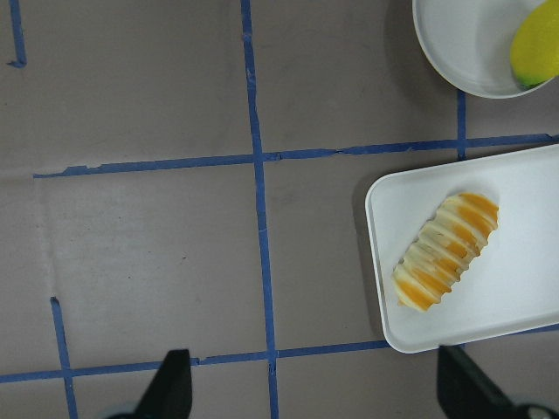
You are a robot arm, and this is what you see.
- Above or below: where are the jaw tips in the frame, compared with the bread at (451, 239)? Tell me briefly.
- In the frame, the jaw tips are below the bread at (451, 239).
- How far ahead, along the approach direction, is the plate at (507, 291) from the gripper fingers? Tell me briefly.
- About 331 millimetres along the axis.
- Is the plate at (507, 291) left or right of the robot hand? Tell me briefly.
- Confirmed: right.
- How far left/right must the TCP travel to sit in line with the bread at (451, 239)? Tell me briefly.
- Maybe 171 millimetres right.
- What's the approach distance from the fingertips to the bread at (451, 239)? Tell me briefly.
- 282 millimetres ahead.
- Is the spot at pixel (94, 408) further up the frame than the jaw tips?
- No.
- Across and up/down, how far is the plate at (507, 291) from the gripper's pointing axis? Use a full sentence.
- It's 265 millimetres right and 80 millimetres down in the gripper's frame.
